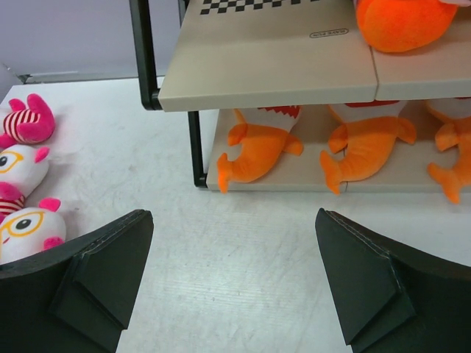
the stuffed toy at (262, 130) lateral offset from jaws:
Right 5 cm
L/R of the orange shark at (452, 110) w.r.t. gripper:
Right
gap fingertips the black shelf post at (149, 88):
24 cm
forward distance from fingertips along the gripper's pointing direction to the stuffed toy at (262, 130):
26 cm
